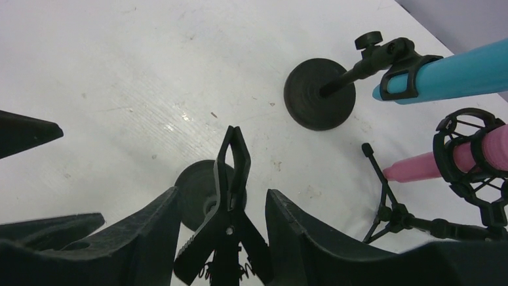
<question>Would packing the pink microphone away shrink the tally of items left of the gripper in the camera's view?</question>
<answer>No.</answer>
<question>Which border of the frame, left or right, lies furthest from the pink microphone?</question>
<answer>Left.</answer>
